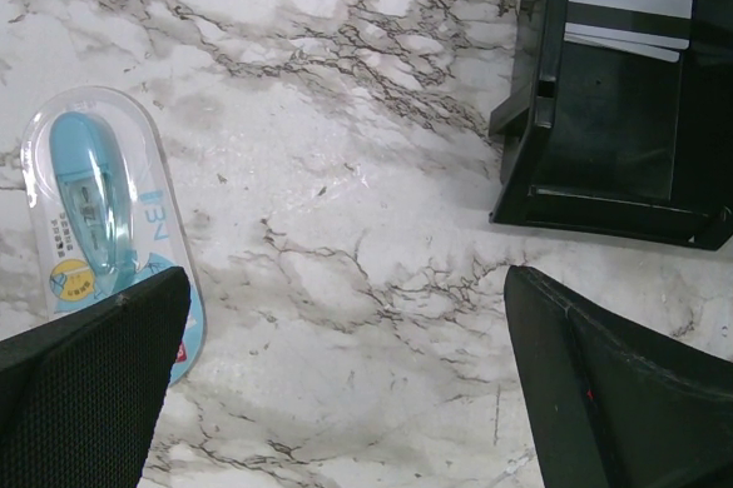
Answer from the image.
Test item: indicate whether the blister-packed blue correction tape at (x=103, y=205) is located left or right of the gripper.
Aligning the TCP with the blister-packed blue correction tape at (x=103, y=205) requires a shift to the left.
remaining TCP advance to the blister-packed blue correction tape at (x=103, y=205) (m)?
Depth-wise, along the approach, the blister-packed blue correction tape at (x=103, y=205) lies in front of the fingers by 0.100 metres.
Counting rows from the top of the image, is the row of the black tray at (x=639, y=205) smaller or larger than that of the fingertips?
The row number is smaller for the black tray at (x=639, y=205).
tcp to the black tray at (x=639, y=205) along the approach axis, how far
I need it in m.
The forward distance from the fingertips along the approach axis to the black tray at (x=639, y=205) is 0.087 metres.
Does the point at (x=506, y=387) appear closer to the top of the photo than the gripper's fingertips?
No.
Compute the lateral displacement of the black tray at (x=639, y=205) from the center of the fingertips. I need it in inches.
Laterally, the black tray at (x=639, y=205) lies away from the gripper tips by 5.4 inches right.
